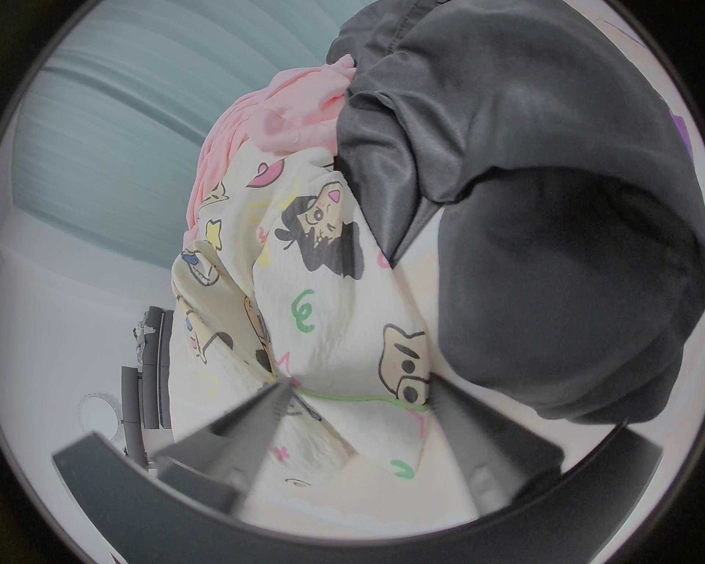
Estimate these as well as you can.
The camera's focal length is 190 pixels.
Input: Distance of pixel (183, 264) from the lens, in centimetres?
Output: That's 10.8 cm.
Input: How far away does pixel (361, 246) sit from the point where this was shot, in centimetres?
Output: 8.4 cm or so.
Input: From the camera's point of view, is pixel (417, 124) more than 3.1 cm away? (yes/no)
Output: Yes
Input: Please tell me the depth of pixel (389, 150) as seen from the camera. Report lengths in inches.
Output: It's roughly 3.1 in from the lens.
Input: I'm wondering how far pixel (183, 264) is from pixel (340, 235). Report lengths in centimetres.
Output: It's about 11.9 cm.
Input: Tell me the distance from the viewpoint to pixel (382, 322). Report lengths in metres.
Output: 0.081 m or so.
